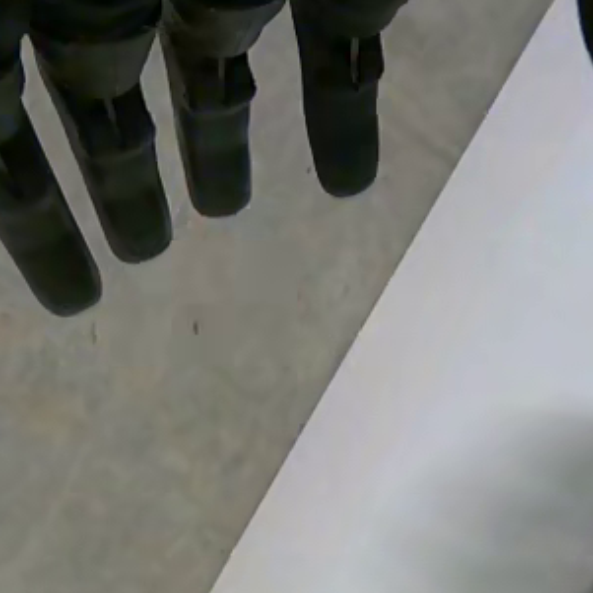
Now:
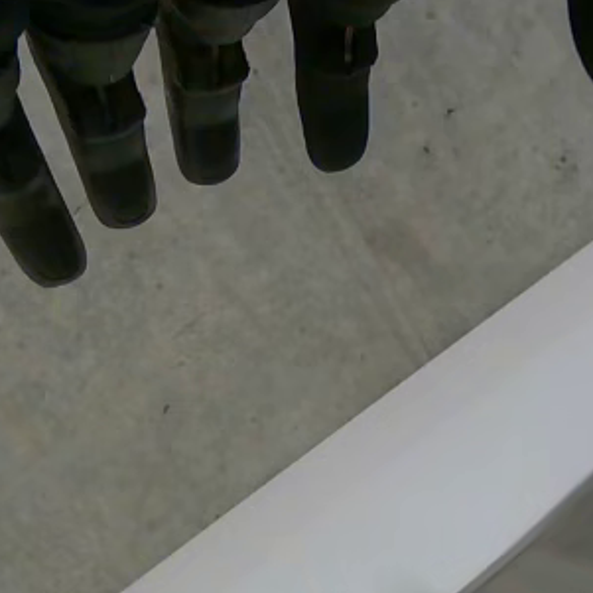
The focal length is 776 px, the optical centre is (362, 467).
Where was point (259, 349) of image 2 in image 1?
[268, 214]
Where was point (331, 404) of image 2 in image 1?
[375, 245]
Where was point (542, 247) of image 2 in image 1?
out of view
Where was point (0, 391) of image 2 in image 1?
[8, 379]
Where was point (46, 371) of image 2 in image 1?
[46, 336]
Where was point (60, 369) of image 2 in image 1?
[60, 327]
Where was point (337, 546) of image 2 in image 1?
[487, 373]
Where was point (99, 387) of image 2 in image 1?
[112, 330]
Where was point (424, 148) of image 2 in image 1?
out of view
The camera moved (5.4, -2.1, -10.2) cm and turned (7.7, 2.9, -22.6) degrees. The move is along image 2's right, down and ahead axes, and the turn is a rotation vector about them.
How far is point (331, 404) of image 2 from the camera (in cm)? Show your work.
In image 1: (375, 245)
Lens distortion: small
Corrected for the turn = (375, 245) rotated by (-7.7, -2.9, 22.6) degrees = (399, 366)
Shift in x = 399 - 331 = 68 px
Pixels from centre = 399 - 362 = 37 px
Depth = (focal length · move right - pixels from centre · move ahead) / shift = (776 · 5.4 - 37 · (-10.2)) / 68 = (4190.4 - (-377.4)) / 68 = 4567.8 / 68 = 67.2 cm
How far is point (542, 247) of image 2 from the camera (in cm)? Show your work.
In image 1: out of view, so can't triangulate
Depth by eye ≈ 71.2 cm
